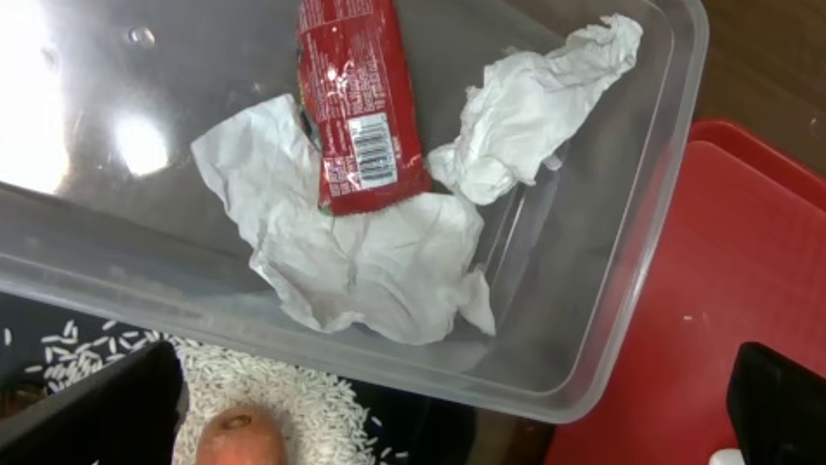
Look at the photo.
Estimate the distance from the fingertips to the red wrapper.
17.8 cm
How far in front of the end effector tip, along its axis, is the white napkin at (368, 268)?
14.3 cm
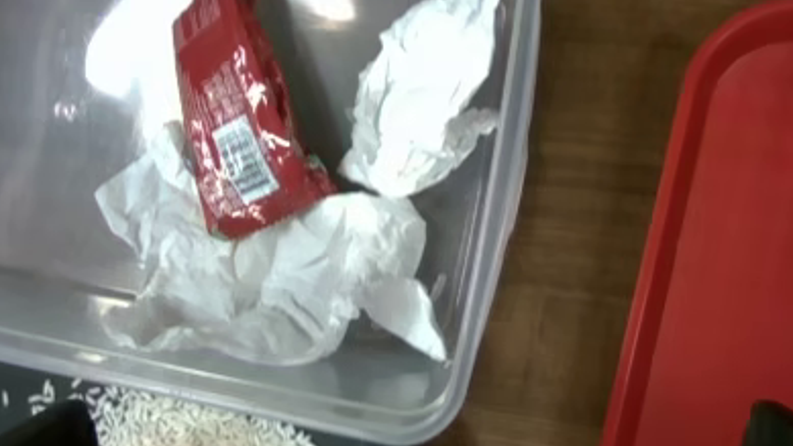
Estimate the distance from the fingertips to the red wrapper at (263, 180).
18.4 cm
